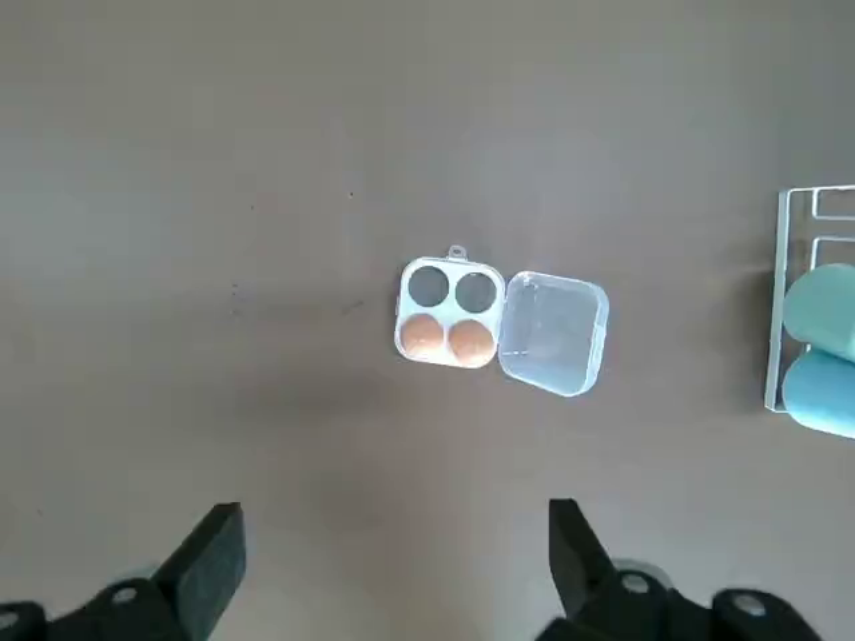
Would the hand remain short of the carton at 450,310 following a 20 centimeters forward move along its axis? Answer: Yes.
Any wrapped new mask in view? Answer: No.
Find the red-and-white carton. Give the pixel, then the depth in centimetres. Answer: There isn't a red-and-white carton in this view.
